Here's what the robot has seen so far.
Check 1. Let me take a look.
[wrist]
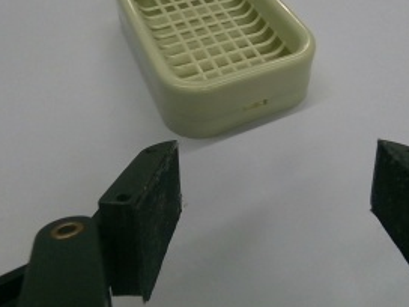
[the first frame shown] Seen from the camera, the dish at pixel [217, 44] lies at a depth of 18 cm.
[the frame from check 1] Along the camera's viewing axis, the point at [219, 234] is 14 cm out.
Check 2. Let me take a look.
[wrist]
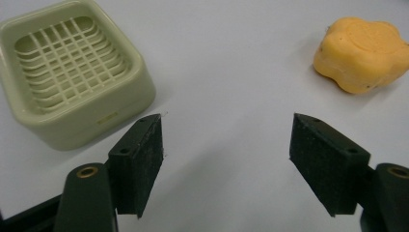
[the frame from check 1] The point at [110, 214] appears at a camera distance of 7 cm.
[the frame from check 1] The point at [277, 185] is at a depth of 15 cm.
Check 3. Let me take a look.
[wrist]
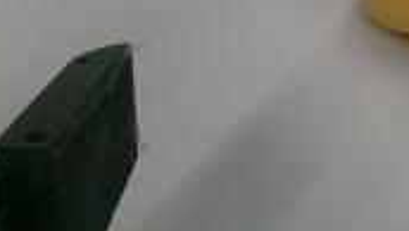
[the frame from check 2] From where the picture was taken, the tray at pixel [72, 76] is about 16 cm away.
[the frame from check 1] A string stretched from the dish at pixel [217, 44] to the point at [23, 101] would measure 11 cm.
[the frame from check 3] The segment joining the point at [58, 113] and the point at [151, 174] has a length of 7 cm.
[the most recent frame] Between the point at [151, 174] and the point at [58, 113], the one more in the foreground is the point at [58, 113].
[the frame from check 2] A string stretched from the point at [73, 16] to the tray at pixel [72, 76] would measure 7 cm.
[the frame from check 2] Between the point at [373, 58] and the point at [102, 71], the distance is 20 cm.
